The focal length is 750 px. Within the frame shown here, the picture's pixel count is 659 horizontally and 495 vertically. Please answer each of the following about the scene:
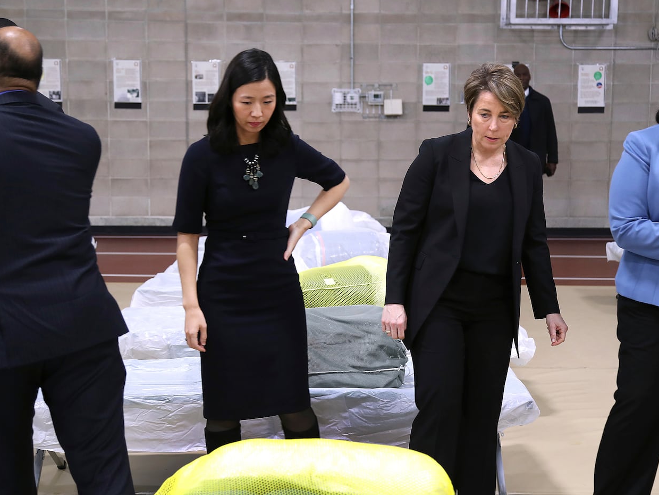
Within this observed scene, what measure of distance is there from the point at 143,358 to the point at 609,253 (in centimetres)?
410

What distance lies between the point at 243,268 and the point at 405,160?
694 centimetres

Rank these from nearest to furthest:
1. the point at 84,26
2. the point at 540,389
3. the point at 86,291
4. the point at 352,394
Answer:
the point at 86,291, the point at 352,394, the point at 540,389, the point at 84,26

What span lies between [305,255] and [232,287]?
1977mm

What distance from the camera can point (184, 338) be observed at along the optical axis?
10.9ft

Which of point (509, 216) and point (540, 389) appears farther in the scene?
point (540, 389)

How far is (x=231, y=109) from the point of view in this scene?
2272mm

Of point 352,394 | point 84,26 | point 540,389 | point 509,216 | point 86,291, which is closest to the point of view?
point 86,291

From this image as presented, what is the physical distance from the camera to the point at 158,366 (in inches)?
120

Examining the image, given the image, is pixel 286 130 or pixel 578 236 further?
pixel 578 236

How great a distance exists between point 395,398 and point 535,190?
37.4 inches

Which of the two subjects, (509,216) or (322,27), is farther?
(322,27)

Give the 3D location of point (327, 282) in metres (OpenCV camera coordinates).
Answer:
(-0.01, 0.16, 3.42)

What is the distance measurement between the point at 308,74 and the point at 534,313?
697cm

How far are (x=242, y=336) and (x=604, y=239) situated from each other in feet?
24.8

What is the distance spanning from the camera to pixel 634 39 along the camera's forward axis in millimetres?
8818

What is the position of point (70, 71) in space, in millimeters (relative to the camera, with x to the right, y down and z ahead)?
(-3048, -2067, 8852)

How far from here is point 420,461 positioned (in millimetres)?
1432

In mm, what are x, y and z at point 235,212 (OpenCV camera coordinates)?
(-287, -106, 2287)

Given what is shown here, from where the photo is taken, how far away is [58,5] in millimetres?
8712

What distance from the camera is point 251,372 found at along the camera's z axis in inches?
91.9

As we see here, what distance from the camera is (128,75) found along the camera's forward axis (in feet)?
29.1

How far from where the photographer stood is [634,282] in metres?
2.20
